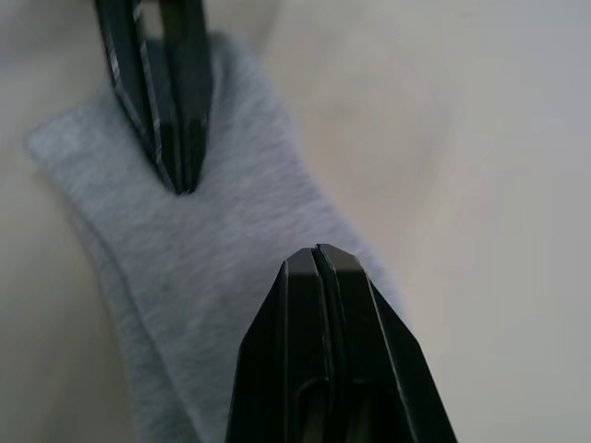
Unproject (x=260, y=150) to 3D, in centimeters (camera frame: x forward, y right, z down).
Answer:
(13.0, -1.3, -2.5)

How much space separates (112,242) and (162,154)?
1.33 inches

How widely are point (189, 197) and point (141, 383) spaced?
0.187 ft

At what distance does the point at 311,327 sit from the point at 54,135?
11.0 cm

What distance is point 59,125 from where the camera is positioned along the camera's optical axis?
12.0 cm

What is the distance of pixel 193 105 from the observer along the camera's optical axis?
12.5 cm

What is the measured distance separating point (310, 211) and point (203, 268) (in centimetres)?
3.9

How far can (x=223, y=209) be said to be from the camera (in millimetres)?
117

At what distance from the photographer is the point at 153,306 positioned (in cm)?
9.7

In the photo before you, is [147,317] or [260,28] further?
[260,28]

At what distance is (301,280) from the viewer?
7.1cm

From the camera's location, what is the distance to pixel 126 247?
104mm

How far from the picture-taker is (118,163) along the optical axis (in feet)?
0.401

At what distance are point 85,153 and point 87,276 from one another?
0.044 metres

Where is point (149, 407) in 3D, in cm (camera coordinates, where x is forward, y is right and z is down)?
(8.6, -3.5, 4.5)

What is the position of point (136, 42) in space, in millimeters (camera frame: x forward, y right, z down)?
(121, -54, -60)

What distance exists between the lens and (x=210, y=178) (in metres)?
0.125

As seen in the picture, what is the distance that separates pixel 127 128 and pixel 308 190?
67mm

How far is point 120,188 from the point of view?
0.117 meters
